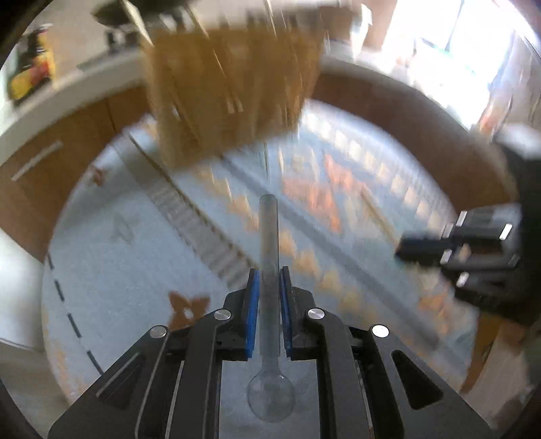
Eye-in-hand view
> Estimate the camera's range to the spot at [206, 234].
Approximately 7.1 in.
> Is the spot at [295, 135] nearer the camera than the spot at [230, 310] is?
No
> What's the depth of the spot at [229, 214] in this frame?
7.7 in, roughly.
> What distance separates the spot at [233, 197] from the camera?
Maybe 8.1 in.
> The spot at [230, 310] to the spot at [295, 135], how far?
Roughly 10.1 in.
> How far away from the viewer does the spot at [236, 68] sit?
It's about 5.7 in away.
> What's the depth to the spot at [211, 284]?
6.3 in or so.
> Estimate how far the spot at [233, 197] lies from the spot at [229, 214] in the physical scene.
About 0.8 in apart.
